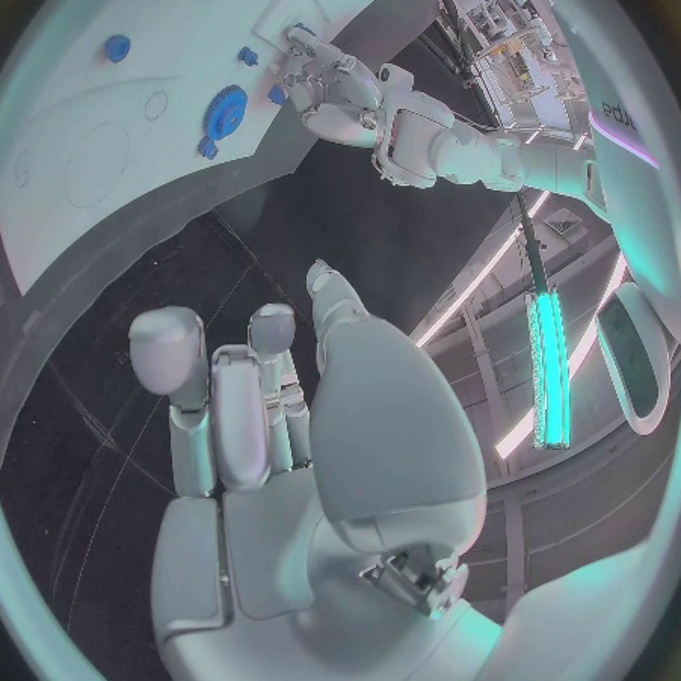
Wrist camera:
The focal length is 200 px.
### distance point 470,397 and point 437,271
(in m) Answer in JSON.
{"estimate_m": 1.725}

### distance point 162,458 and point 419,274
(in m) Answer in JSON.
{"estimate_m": 1.520}

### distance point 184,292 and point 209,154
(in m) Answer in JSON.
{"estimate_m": 0.643}

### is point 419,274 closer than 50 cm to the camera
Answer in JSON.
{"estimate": false}

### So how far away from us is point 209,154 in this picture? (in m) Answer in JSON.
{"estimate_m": 0.179}

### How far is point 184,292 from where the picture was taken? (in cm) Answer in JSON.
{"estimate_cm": 64.3}

